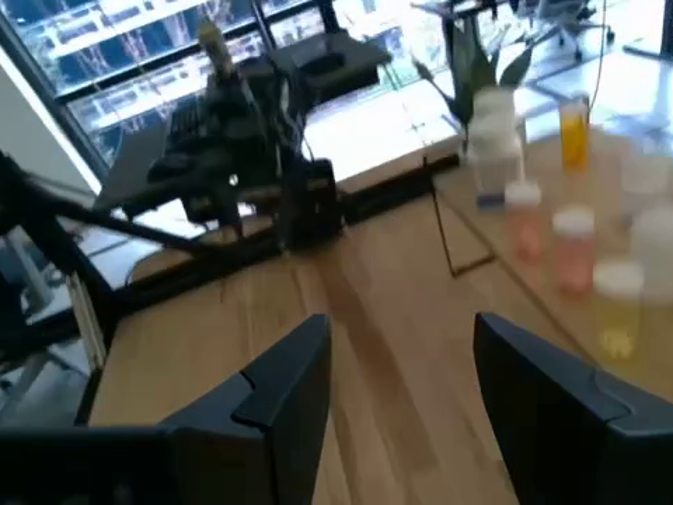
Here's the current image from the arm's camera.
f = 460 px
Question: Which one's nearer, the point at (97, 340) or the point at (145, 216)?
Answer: point at (97, 340)

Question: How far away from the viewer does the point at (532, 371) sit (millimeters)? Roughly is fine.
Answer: 75

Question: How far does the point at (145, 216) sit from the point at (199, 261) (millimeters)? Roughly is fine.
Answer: 333

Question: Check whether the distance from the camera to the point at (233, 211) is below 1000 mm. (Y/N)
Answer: Y.

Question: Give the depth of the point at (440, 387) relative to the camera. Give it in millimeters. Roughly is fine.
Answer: 482

